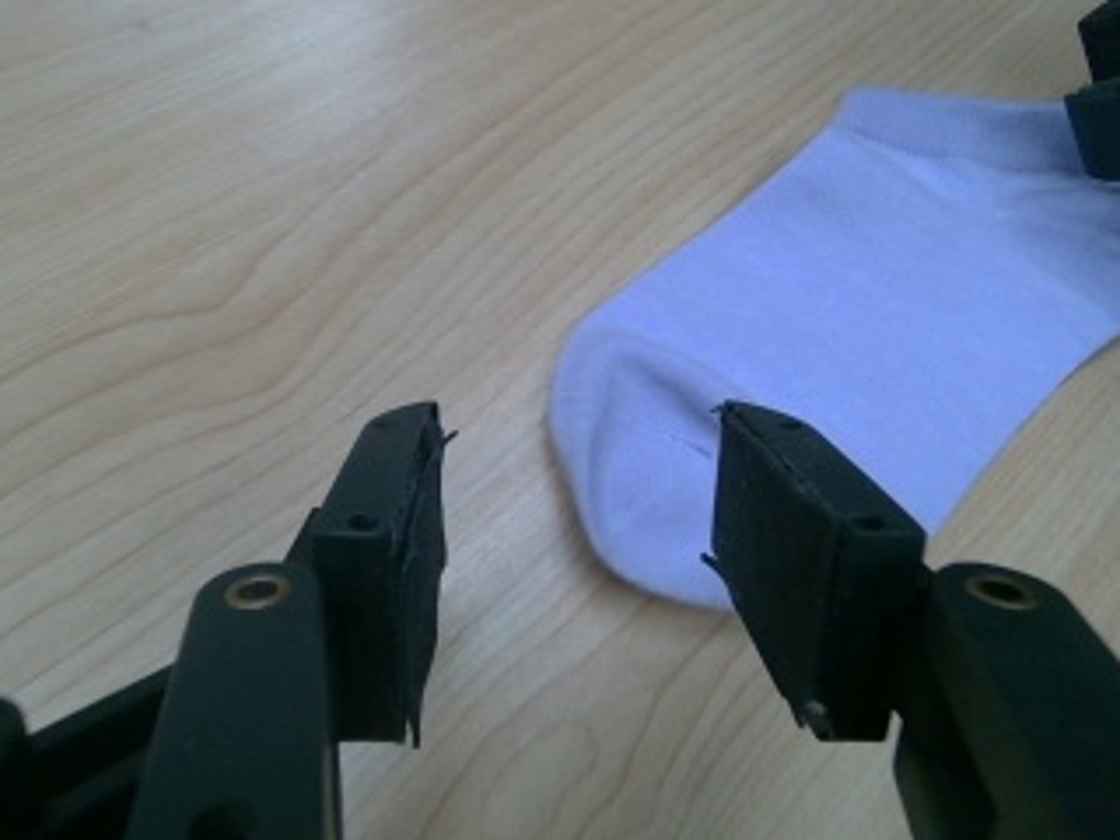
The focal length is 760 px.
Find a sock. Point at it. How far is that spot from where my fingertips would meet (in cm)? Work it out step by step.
Where the fingertips would meet: at (565, 470), depth ≈ 11.4 cm
Sock: at (929, 267), depth ≈ 18.2 cm
Forward = object depth − fingertip depth = 18.2 − 11.4 = 6.8 cm
Right of the fingertips ≈ 9.4 cm
Down from the fingertips ≈ -4.4 cm
Total distance = √(forward² + right² + down²) = √(6.8² + 9.4² + (-4.4)²) = 12.4 cm
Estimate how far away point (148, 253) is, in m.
0.175
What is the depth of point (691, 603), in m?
0.144
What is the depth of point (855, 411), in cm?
16.4
